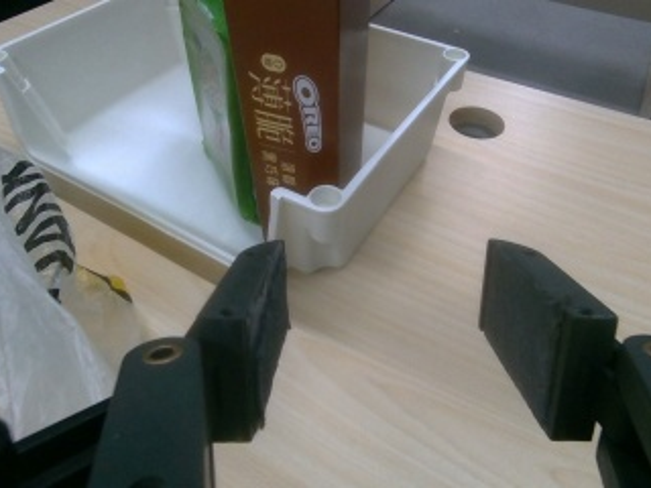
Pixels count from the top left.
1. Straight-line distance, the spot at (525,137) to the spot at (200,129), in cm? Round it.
28
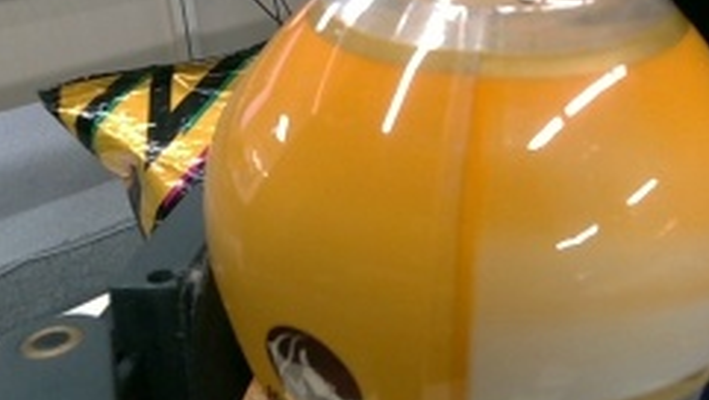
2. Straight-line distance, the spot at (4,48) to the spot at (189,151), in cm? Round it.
133
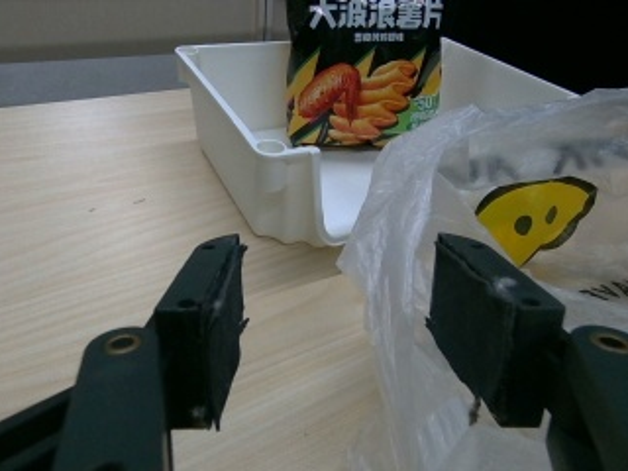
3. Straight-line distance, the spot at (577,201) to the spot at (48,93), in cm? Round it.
221
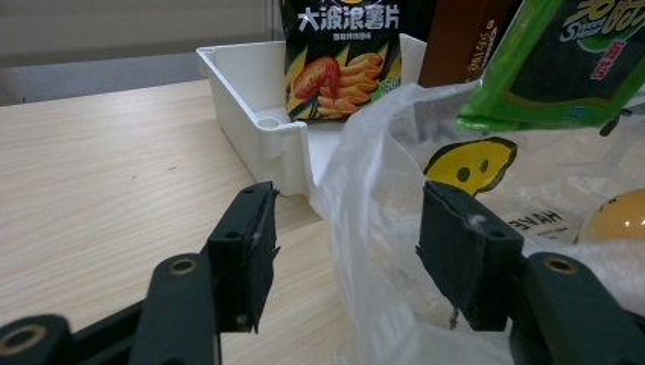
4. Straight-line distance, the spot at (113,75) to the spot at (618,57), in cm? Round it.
238
